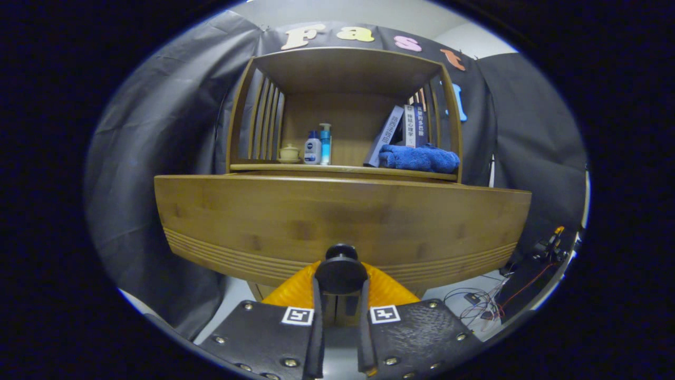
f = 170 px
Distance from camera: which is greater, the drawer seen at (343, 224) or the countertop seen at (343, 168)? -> countertop
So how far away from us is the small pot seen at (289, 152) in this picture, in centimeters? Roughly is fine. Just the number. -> 57
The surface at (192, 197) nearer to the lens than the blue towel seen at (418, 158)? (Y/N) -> Y
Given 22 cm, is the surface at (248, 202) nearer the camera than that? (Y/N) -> Y
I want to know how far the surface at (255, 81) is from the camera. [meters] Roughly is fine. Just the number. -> 0.60
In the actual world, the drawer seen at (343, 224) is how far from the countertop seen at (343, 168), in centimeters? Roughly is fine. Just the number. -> 22
